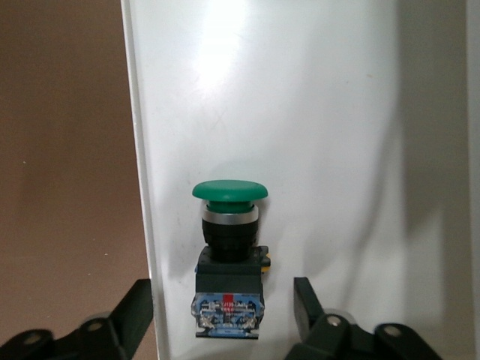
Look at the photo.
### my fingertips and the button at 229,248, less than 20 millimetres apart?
no

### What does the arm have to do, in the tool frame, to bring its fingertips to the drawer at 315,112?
right 52 millimetres, up 98 millimetres, forward 11 millimetres

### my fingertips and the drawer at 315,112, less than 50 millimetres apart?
no

